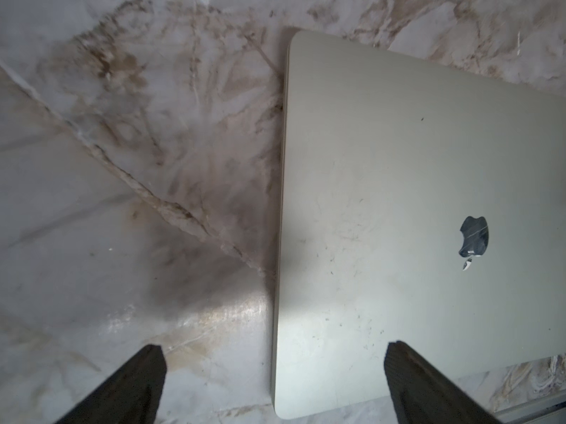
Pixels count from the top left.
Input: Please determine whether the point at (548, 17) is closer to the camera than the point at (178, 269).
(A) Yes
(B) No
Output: (B) No
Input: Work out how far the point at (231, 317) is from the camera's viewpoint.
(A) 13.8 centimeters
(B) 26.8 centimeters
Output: (A) 13.8 centimeters
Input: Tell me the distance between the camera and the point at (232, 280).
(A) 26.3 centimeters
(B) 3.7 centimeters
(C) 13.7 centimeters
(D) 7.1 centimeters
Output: (C) 13.7 centimeters
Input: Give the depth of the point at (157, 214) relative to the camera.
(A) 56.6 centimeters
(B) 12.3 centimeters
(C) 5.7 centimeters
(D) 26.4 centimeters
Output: (B) 12.3 centimeters
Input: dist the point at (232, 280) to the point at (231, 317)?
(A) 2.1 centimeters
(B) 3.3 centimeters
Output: (A) 2.1 centimeters
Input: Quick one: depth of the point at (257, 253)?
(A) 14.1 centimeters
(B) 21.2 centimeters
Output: (A) 14.1 centimeters
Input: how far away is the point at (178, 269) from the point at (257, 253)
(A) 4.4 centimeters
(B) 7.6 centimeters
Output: (A) 4.4 centimeters
